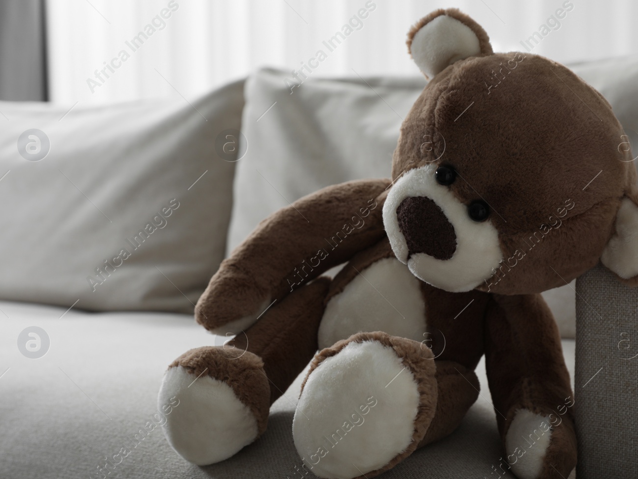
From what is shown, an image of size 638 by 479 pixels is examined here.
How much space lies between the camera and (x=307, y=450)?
1.55 feet

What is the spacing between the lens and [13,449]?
653 mm

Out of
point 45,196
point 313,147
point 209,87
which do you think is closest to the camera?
point 313,147

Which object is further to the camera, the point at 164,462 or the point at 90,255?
the point at 90,255

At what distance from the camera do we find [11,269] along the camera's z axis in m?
1.34

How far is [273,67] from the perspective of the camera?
4.30 ft

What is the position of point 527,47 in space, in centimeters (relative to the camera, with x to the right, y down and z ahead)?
(35, -32, 95)

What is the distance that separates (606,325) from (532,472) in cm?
15

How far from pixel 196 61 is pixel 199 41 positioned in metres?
0.07

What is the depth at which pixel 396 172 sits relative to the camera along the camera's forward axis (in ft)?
1.89

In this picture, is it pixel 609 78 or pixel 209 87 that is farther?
pixel 209 87

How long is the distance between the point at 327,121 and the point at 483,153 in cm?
69

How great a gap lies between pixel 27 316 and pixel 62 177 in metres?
0.35

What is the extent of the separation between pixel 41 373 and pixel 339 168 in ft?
2.02

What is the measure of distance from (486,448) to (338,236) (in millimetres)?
272

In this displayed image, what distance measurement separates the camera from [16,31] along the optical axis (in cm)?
235

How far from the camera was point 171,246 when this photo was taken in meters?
1.24

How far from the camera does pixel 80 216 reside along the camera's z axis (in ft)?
4.31

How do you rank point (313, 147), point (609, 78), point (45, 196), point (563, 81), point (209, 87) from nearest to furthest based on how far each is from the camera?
point (563, 81) → point (609, 78) → point (313, 147) → point (45, 196) → point (209, 87)

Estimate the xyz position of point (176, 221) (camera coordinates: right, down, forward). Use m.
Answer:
(-0.31, -0.04, 1.24)

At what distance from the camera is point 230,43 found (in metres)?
2.09

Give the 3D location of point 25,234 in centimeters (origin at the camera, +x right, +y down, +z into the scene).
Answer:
(-68, -1, 135)

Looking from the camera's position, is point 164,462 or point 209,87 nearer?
point 164,462
